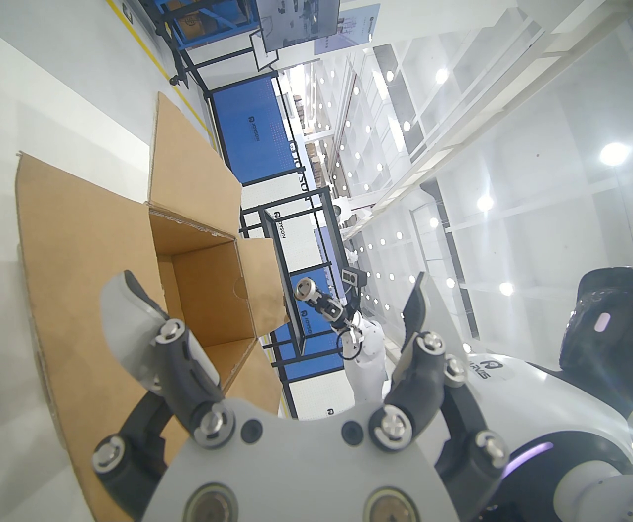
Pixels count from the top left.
Along the viewing direction, how far away is the surface at [532, 274] in m? Leave out the unit.

3.71

Let me know the depth of the surface at [204, 203]. I need it in m. Leave out the unit.

0.34

Which is the closer of the two, the surface at [124, 504] or the surface at [439, 72]?

surface at [124, 504]

